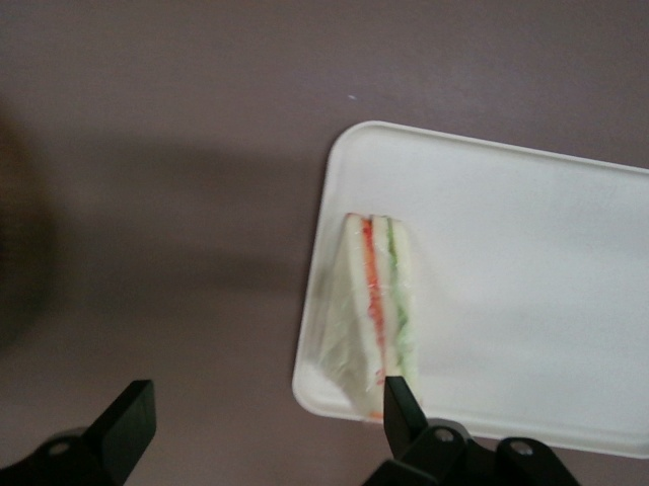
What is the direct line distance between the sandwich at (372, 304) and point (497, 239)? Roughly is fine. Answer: Somewhere around 13 centimeters.
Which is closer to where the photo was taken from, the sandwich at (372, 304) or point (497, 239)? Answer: Looks like the sandwich at (372, 304).
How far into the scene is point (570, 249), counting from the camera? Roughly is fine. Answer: 33 centimeters.
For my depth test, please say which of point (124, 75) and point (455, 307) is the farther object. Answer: Looks like point (455, 307).
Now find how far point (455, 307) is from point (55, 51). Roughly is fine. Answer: About 38 centimeters apart.
